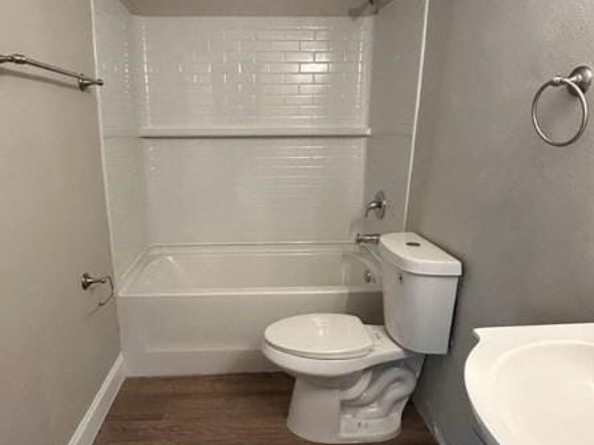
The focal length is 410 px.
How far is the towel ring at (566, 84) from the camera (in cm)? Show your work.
Opposite edges: (572, 69), (571, 145)
True span ≈ 18.1 cm
Apparent span = √((572 − 571)² + (145 − 69)²) = 76 px
Distance = focal length × true span ÷ apparent span = 410 × 18.1 ÷ 76 = 97.6 cm
